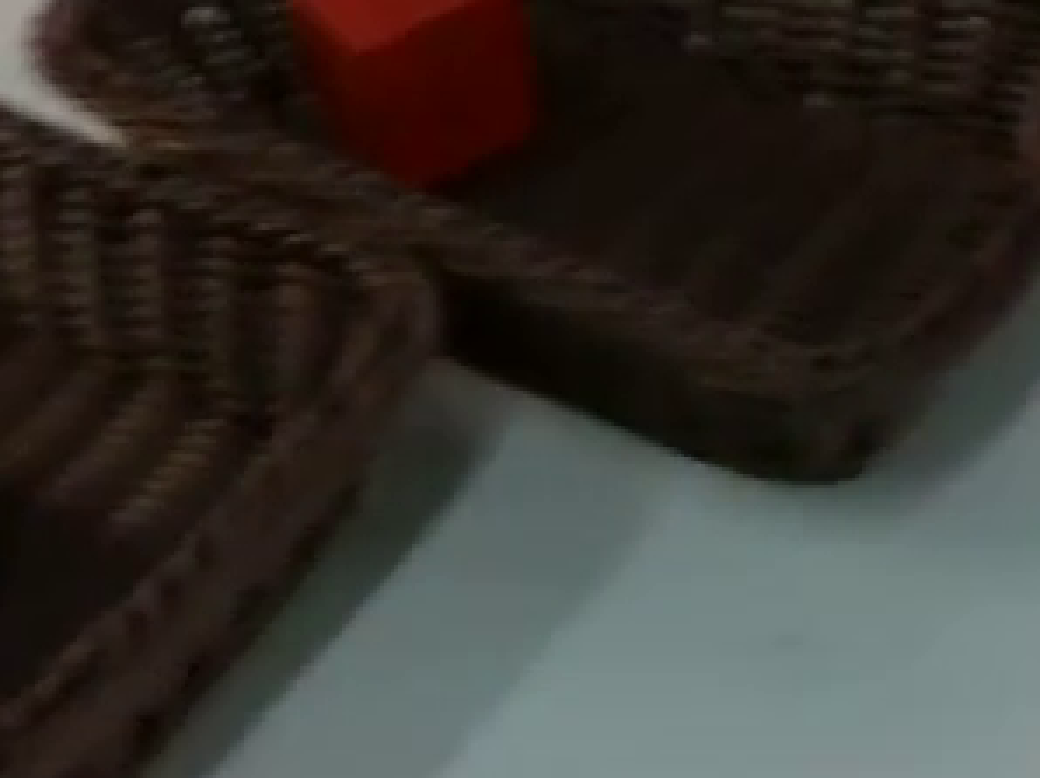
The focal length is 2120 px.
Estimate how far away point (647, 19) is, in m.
0.657
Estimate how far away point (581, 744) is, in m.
0.497
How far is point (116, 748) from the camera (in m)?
0.472
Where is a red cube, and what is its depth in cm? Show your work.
Location: (406, 19)
Edge pixels: (318, 100), (518, 0)
Size in pixels = sqrt((518 - 318)^2 + (100 - 0)^2) = 224 px
Real size: about 6.3 cm
Distance = focal length * real size / size in pixels = 2120 * 6.3 / 224 = 59.6 cm
